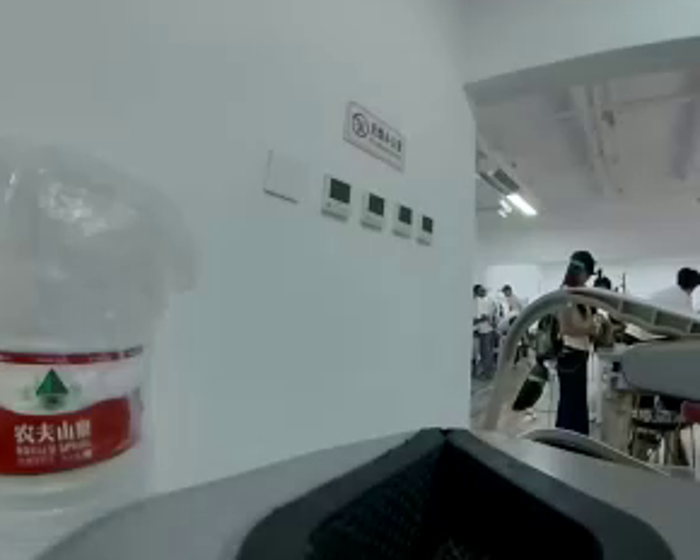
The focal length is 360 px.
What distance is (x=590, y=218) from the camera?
4600 mm

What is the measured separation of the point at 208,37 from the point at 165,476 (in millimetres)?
759

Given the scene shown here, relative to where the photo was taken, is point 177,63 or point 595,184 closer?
point 177,63

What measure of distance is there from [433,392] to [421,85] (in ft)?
3.485

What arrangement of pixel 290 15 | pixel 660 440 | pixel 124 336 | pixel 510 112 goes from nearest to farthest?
pixel 124 336, pixel 290 15, pixel 660 440, pixel 510 112

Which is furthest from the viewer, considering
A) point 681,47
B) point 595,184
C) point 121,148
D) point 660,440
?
point 595,184

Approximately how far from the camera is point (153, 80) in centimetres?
53.9

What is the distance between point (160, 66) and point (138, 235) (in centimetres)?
39.4

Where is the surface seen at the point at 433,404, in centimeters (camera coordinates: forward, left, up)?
(117.1, -26.7, -42.2)

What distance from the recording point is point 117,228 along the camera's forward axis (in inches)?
12.29

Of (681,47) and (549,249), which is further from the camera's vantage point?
(549,249)

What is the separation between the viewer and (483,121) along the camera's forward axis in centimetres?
380.8

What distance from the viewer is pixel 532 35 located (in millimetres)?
1214

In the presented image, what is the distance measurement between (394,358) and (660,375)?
2.987ft

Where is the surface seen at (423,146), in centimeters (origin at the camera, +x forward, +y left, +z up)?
(115.5, -23.7, 45.3)

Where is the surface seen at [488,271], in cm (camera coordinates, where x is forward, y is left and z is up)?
(512.2, -204.6, 11.2)

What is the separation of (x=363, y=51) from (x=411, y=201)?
468 mm

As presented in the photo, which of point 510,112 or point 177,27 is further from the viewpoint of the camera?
point 510,112

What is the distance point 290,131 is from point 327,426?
0.656m

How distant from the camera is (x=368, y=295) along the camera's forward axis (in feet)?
3.094

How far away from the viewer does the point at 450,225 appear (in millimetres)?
1289

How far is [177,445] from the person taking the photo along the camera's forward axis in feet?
1.884

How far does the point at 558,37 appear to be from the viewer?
113.4 cm
